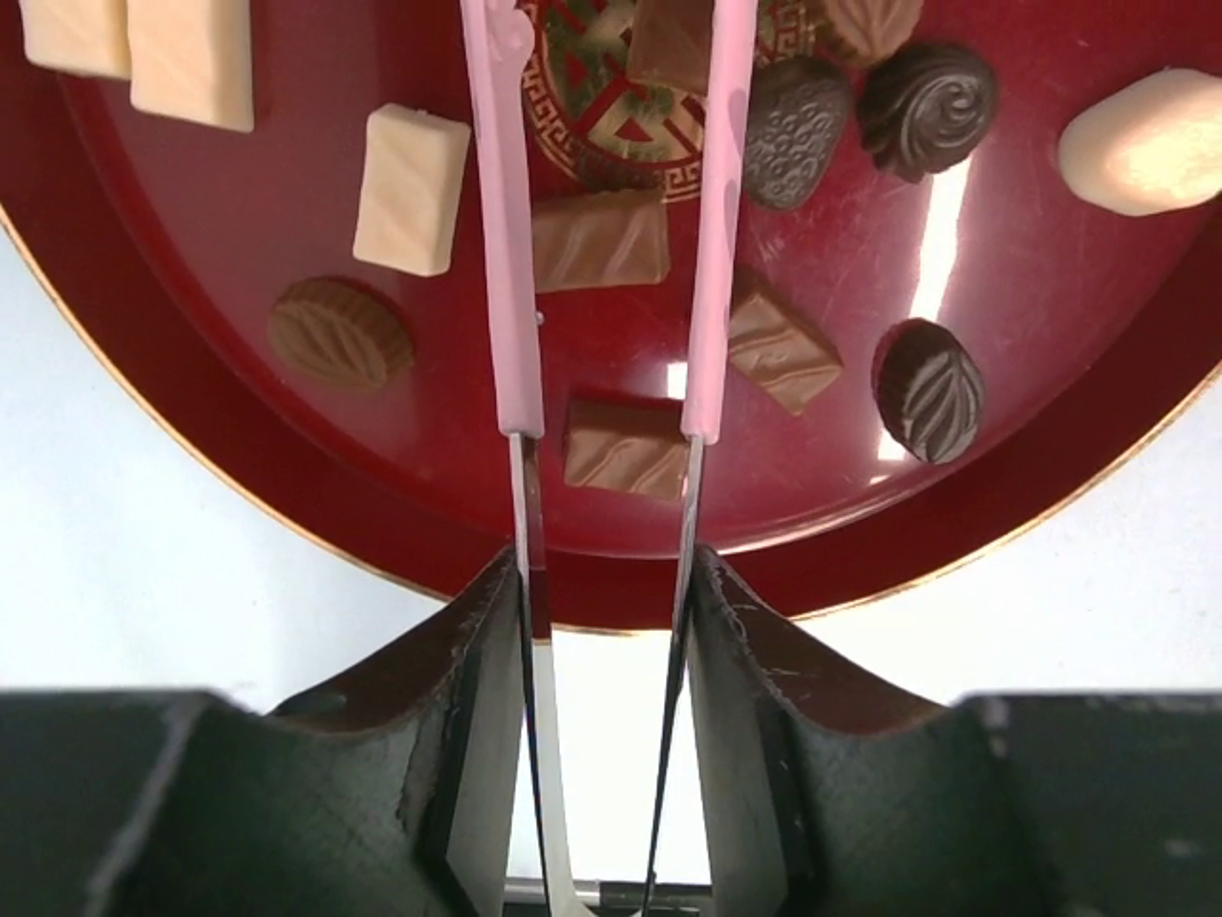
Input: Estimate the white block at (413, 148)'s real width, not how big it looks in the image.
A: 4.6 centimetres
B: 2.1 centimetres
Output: B: 2.1 centimetres
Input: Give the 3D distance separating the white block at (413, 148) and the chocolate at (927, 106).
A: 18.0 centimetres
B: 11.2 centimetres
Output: B: 11.2 centimetres
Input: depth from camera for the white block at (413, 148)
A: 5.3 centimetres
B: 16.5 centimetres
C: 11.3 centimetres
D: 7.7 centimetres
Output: B: 16.5 centimetres
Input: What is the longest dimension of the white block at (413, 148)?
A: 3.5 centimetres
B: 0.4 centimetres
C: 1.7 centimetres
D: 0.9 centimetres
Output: A: 3.5 centimetres
